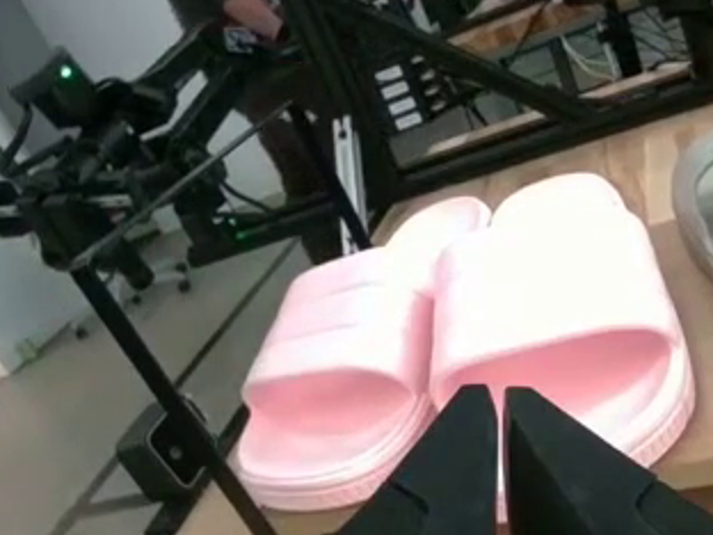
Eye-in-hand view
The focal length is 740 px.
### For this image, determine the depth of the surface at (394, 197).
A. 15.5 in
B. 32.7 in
B

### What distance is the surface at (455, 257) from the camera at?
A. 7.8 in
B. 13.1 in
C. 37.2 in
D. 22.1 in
B

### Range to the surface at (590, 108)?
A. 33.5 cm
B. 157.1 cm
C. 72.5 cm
C

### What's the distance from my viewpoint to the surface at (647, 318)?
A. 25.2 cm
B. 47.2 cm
A

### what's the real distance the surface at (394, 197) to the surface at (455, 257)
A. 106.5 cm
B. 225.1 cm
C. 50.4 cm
C

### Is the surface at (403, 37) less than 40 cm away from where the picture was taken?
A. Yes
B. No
B

